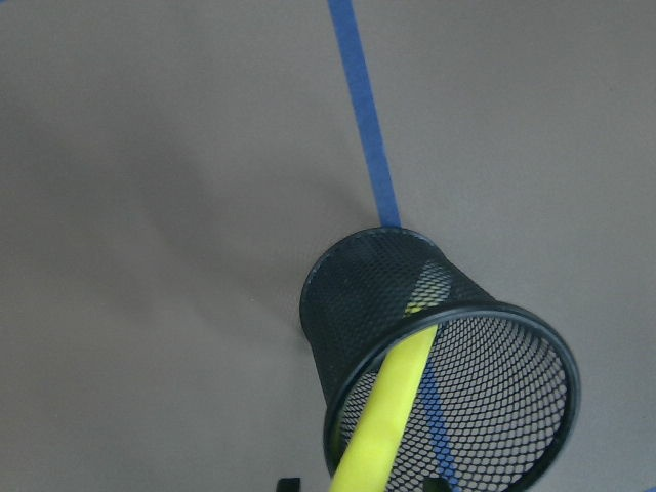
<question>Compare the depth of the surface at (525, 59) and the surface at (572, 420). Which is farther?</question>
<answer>The surface at (525, 59).</answer>
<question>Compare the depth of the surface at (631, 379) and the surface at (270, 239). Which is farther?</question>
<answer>The surface at (631, 379).</answer>
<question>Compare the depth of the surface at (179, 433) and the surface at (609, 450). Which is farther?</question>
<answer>The surface at (609, 450).</answer>
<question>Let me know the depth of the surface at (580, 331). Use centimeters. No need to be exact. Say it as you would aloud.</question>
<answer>Twenty-eight centimetres.</answer>
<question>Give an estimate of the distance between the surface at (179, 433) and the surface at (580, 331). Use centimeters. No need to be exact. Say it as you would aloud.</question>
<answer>Twenty-three centimetres.</answer>
